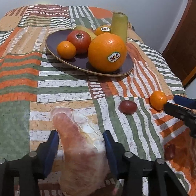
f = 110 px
- Which is at a greater distance from the camera, pixel (159, 76) or the patterned worktop seen at (8, 96)?
- Pixel (159, 76)
- Which is at a greater distance from the camera, pixel (118, 154) or pixel (61, 117)?
- Pixel (61, 117)
- Which is at a greater distance from the camera, pixel (134, 164) or pixel (68, 10)?
- Pixel (68, 10)
- Which is at a greater distance from the camera, pixel (156, 118) or pixel (135, 50)?
- Pixel (135, 50)
